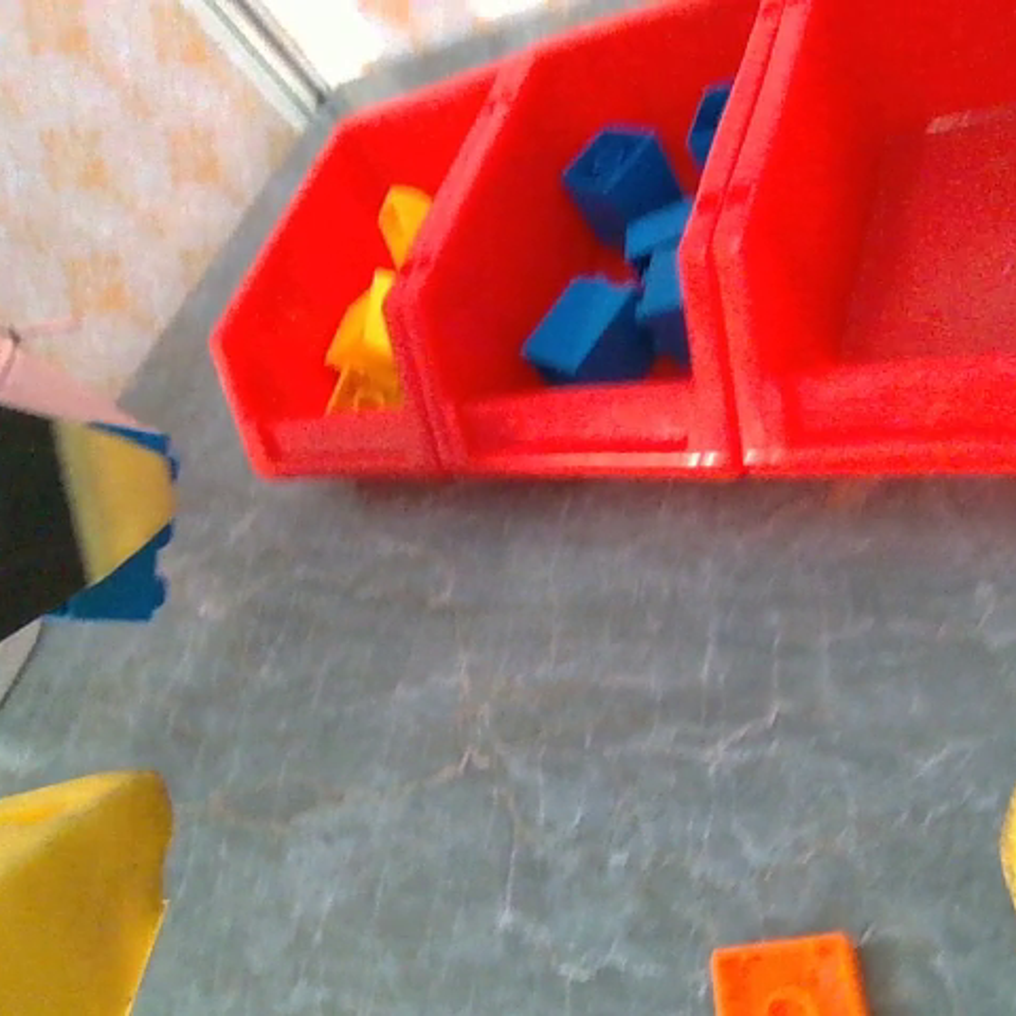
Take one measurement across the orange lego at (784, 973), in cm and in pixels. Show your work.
Physical size ≈ 3.4 cm
Endpoints: (712, 973), (862, 973)
Size in pixels = 862 − 712 = 150 px
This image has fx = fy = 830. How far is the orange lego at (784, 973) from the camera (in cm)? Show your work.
Distance = focal length × physical size / size in pixels = 830 × 3.4 / 150 = 18.8 cm
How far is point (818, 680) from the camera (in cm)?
23.0
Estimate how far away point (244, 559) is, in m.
0.403
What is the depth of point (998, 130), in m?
0.294
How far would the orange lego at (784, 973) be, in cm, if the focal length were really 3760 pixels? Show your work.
Distance = focal length × physical size / size in pixels = 3760 × 3.4 / 150 = 85.2 cm
